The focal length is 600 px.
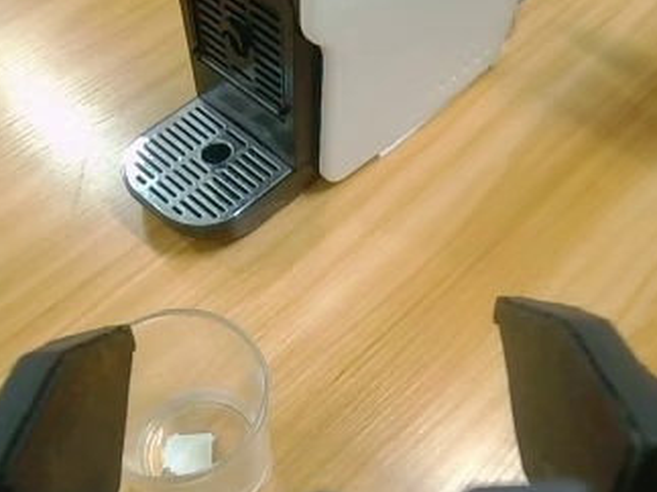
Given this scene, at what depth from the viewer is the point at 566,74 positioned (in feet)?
1.51

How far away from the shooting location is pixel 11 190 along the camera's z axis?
375 millimetres

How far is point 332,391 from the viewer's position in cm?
30.6

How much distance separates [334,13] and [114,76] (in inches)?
8.13

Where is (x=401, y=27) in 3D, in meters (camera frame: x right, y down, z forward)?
(0.037, -0.109, 0.340)

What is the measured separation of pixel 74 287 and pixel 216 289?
3.12 inches

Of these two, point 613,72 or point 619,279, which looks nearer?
point 619,279

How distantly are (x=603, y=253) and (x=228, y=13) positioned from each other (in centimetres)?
24.5

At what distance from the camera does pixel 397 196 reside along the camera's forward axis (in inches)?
15.25

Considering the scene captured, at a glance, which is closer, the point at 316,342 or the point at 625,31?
the point at 316,342

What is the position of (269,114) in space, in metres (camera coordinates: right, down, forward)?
(-0.032, -0.070, 0.350)

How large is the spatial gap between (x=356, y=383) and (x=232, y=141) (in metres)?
0.16

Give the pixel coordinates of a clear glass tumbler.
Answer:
(194, 413)

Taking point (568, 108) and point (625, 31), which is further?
point (625, 31)

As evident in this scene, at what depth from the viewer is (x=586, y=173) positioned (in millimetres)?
406

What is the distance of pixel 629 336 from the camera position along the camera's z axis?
335mm

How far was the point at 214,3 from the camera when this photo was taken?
0.33 meters

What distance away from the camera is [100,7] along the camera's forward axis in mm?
480
